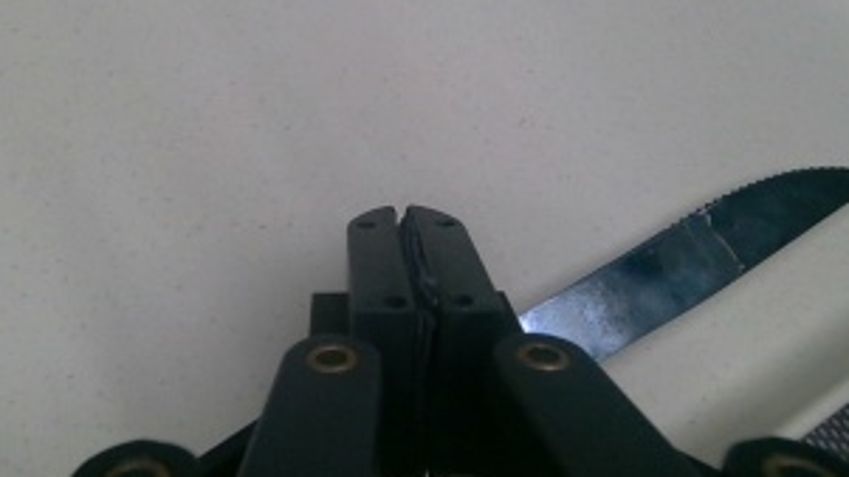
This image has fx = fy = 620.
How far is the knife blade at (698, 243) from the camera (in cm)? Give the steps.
True size ≈ 1.5 cm
Edges: (683, 218), (723, 285)
Size in pixels = sqrt((723 - 683)^2 + (285 - 218)^2) = 78 px
Distance from the camera = focal length * true size / size in pixels = 620 * 1.5 / 78 = 11.9 cm
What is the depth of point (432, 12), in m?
0.14
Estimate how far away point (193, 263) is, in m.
0.11
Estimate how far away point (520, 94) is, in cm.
13.3
